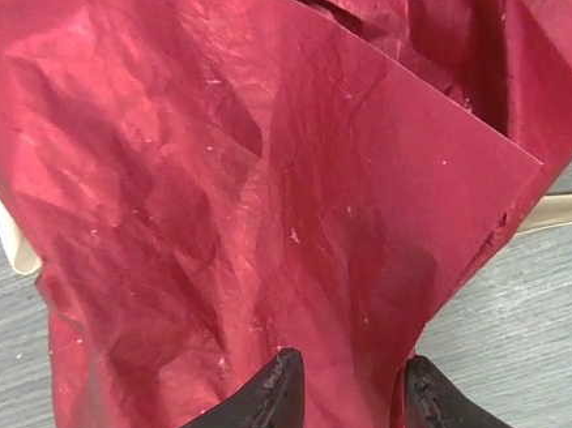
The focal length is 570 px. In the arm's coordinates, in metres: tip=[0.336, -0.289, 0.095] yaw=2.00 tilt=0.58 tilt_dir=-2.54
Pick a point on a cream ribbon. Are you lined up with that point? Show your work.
Cream ribbon: pixel (562, 210)
Going straight down, the gripper lands at: (355, 344)
Gap right in the image: about 0.067 m
Gap up in the image: about 0.030 m
Image right, in the arm's axes = (cos(yaw), sin(yaw)) = (cos(2.00), sin(2.00)) = (-0.416, 0.909)
Image up, in the arm's axes = (-sin(yaw), cos(yaw)) = (-0.909, -0.416)
Move = gap right * image right + gap up * image up = 0.067 * (-0.416, 0.909) + 0.030 * (-0.909, -0.416) = (-0.055, 0.048) m
New position = tip + move = (0.336, -0.289) + (-0.055, 0.048) = (0.281, -0.241) m
Length of the move = sqrt((-0.055)^2 + 0.048^2) = 0.073 m
Lined up (within 0.02 m)? 0.073 >= 0.02, so no
